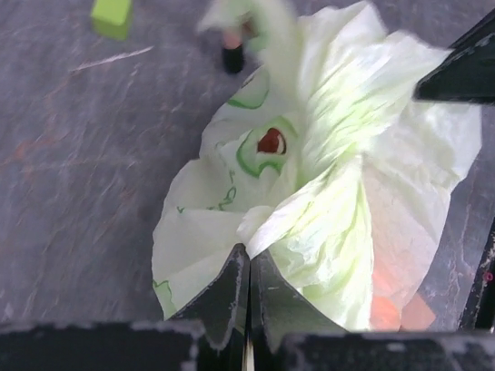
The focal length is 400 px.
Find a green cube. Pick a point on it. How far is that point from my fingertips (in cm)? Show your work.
Where the fingertips would meet: pixel (250, 251), depth ≈ 14.9 cm
Green cube: pixel (112, 10), depth ≈ 30.5 cm
Ahead = object depth − fingertip depth = 30.5 − 14.9 = 15.6 cm
Right of the fingertips ≈ -11.0 cm
Down from the fingertips ≈ -16.9 cm
Distance = √(ahead² + right² + down²) = √(15.6² + (-11.0)² + (-16.9)²) = 25.5 cm
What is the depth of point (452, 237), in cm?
38.0
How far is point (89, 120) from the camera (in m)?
0.311
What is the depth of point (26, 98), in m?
0.301
